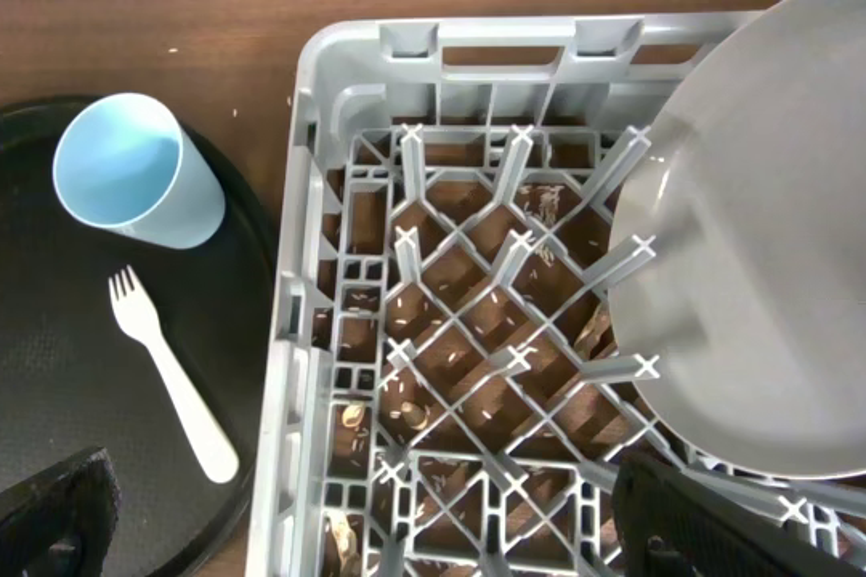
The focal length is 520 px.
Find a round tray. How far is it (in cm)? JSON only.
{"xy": [4, 379], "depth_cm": 35.6}
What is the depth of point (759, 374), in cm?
21.9
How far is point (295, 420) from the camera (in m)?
0.259
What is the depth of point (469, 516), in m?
0.295
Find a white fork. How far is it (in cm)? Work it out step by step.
Location: (135, 313)
Edge pixels: (114, 275), (228, 480)
Size in the image = √((228 − 114)² + (480 − 275)²) = 235 px
Real size ≈ 15.8 cm
Distance from the camera = focal length × real size / size in the image = 520 × 15.8 / 235 = 35.0 cm
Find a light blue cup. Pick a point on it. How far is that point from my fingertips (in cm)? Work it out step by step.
Where the fingertips would meet: pixel (357, 478), depth ≈ 9.5 cm
Light blue cup: pixel (135, 183), depth ≈ 32.9 cm
Forward = object depth − fingertip depth = 32.9 − 9.5 = 23.4 cm
Right of the fingertips ≈ -14.1 cm
Down from the fingertips ≈ -10.1 cm
Total distance = √(forward² + right² + down²) = √(23.4² + (-14.1)² + (-10.1)²) = 29.1 cm
